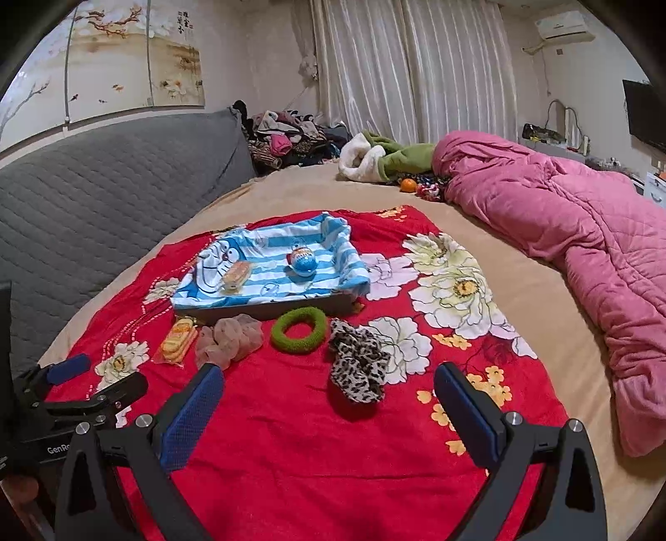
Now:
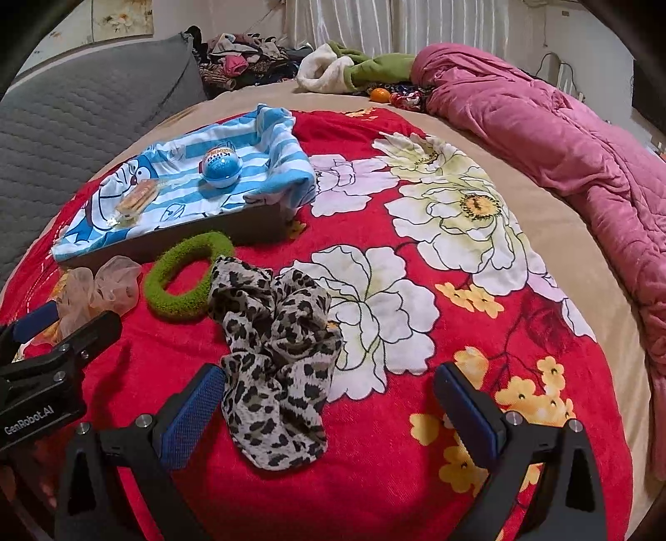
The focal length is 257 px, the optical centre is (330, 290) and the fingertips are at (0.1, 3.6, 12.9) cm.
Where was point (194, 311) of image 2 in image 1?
[307, 347]
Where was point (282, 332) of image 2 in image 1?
[366, 352]
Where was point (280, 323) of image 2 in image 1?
[365, 348]
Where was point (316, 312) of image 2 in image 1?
[376, 345]
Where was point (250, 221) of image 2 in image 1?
[333, 302]
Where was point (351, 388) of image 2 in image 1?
[390, 380]
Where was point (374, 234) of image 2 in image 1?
[402, 310]
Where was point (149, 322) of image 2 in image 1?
[275, 353]
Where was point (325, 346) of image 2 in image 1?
[384, 357]
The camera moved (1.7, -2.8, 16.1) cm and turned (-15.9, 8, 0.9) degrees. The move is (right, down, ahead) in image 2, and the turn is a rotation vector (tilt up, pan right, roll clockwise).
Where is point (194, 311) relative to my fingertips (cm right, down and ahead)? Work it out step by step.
Same point in image 1: (307, 347)
Lens distortion: too large to triangulate
Estimated depth ~ 14.7 cm
Right of the camera ~ -8.7 cm
Down from the camera ~ 1.3 cm
Offset = (right, down, depth) - fingertips = (-8.7, 1.3, 14.7) - (0.1, 3.6, 12.9) = (-8.8, -2.3, 1.8) cm
Between the fingers? no
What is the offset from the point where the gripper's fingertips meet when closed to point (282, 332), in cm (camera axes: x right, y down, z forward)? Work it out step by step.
Same point in image 1: (366, 352)
Lens distortion: small
Corrected for the turn = (366, 352) rotated by (15.9, -8, -0.9) degrees = (330, 279)
Parallax in y = 279 - 332 = -53 px
Pixels from centre = 279 - 290 = -11 px
Depth = (focal length * move down - pixels from centre * move ahead) / parallax = (257 * (-2.8) - (-11) * 16.1) / (-53) = (-719.6 - (-177.1)) / (-53) = -542.5 / (-53) = 10.2 cm
Right of the camera = (x - centre x) * depth / focal length = (282 - 330) * 10.2 / 257 = -1.9 cm
Down from the camera = (y - centre y) * depth / focal length = (332 - 290) * 10.2 / 257 = 1.7 cm
Offset = (right, down, depth) - fingertips = (-1.9, 1.7, 10.2) - (0.1, 3.6, 12.9) = (-2.0, -1.9, -2.7) cm
Between the fingers? no
